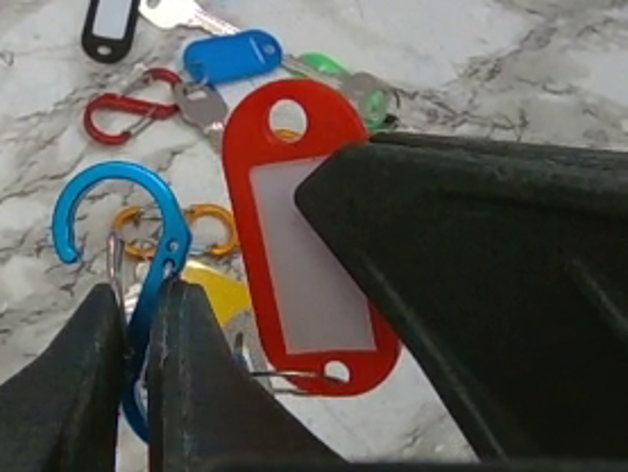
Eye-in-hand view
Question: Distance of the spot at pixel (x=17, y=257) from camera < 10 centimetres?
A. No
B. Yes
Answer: A.

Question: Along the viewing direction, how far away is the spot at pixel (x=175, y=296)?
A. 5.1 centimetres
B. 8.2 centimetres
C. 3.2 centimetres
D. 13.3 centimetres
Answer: D.

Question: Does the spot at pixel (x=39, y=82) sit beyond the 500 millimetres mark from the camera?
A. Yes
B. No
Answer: B.

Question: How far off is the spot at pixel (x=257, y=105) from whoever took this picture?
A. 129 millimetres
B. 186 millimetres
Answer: A.

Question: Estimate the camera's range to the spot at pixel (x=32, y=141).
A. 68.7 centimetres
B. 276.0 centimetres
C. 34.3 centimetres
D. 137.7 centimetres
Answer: C.

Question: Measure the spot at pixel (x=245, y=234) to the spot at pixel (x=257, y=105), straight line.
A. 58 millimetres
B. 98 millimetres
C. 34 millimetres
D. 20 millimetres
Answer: D.

